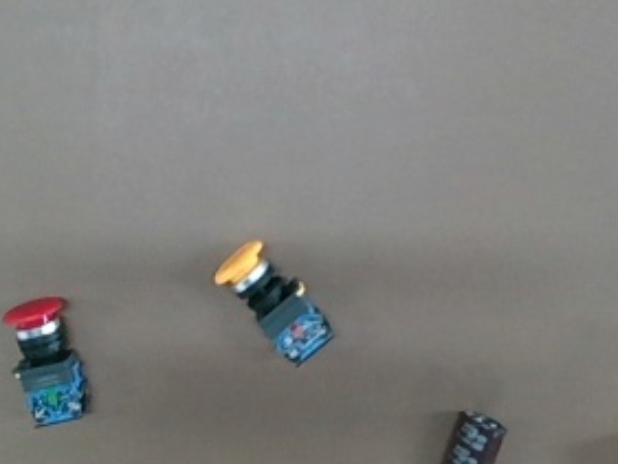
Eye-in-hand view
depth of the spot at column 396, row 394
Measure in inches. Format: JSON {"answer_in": 23.1}
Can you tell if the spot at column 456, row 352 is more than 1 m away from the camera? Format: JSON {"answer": false}
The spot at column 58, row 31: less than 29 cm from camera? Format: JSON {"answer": false}
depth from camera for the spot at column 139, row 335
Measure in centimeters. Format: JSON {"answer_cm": 56.9}
